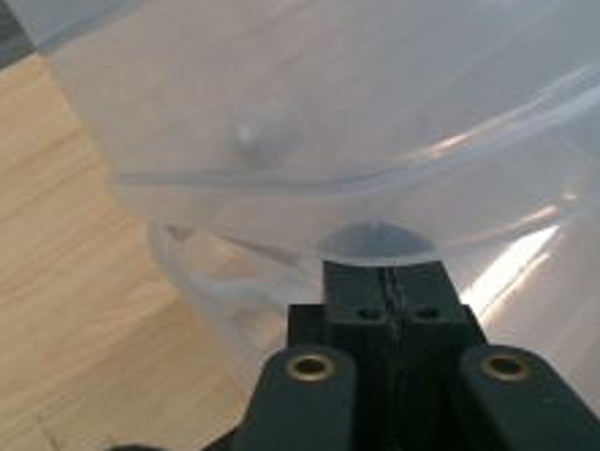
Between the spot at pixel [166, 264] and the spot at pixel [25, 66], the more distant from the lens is the spot at pixel [25, 66].
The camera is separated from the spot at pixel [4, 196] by 36.6 centimetres.
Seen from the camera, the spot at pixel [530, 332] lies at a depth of 28.7 centimetres.
